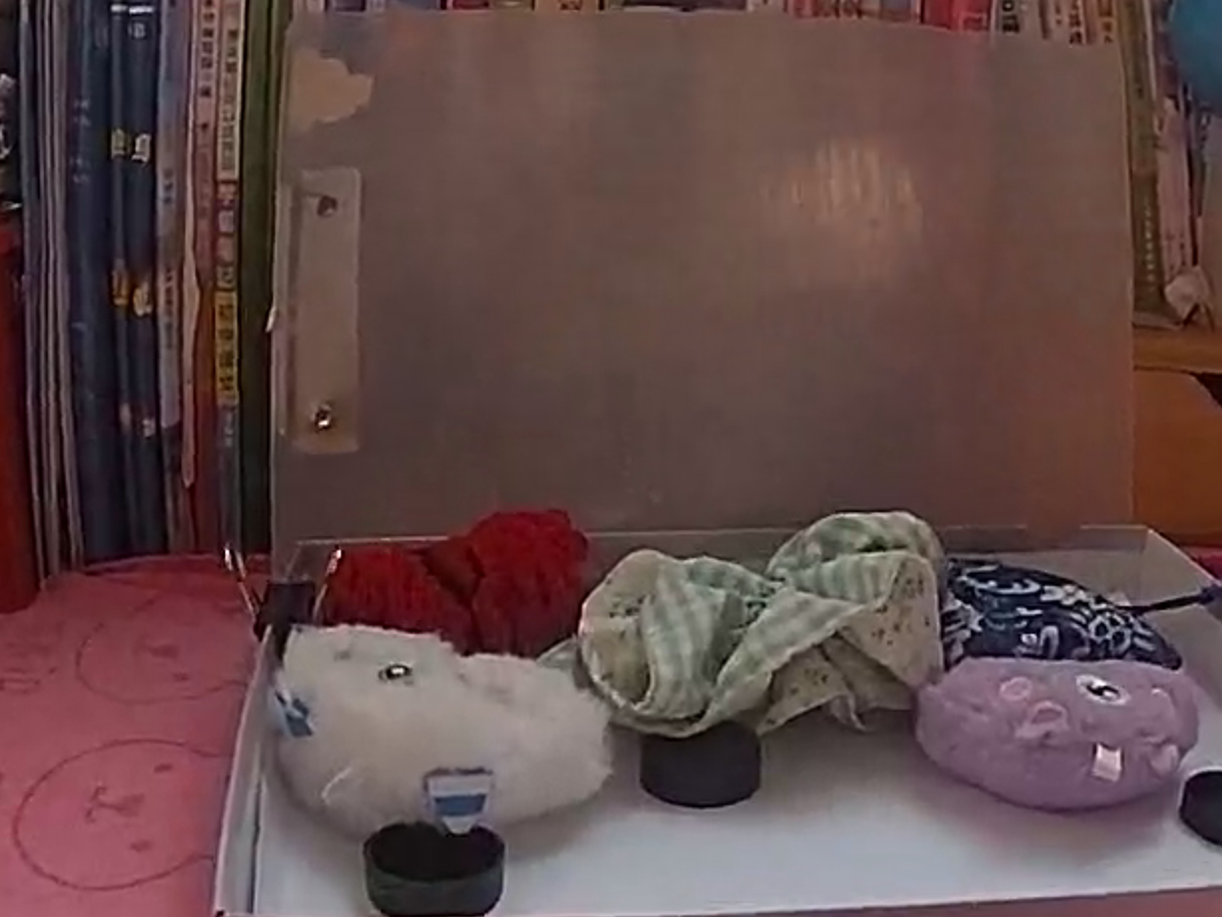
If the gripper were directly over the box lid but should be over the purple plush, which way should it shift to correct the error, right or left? right
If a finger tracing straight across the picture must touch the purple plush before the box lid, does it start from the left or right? right
